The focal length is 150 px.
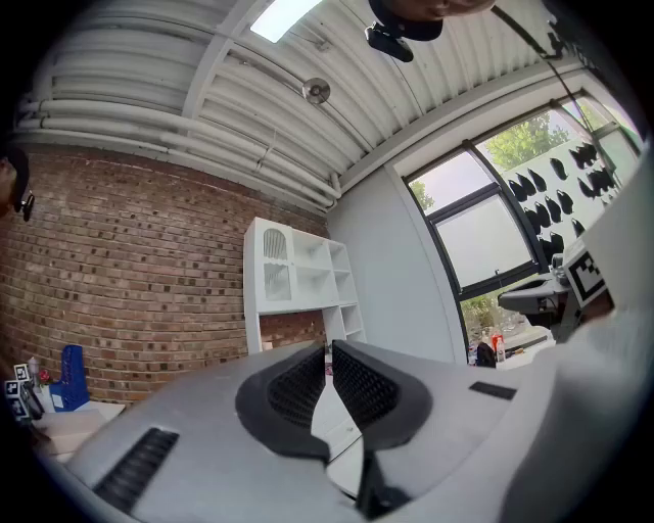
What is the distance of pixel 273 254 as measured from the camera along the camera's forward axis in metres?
1.014

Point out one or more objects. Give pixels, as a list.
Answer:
- desk hutch [297, 280]

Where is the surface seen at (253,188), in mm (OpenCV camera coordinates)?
(-785, -779, 1468)

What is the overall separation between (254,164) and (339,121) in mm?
950

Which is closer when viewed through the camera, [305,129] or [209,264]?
[209,264]

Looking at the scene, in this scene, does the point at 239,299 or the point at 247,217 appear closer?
the point at 239,299

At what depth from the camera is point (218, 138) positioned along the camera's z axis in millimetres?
851

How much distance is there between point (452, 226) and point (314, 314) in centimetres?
172.5

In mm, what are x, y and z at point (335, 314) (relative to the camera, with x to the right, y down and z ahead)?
(75, 468, 1300)

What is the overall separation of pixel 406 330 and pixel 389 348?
243 mm

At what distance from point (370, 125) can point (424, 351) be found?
2.302 m

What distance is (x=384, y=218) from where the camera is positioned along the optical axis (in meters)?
1.559

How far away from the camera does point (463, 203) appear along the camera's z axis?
125.9 cm

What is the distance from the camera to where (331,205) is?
6.359 feet

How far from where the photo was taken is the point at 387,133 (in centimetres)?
140.0

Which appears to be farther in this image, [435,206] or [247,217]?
[435,206]

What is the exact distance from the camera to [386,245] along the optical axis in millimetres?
1495

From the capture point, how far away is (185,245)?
856mm
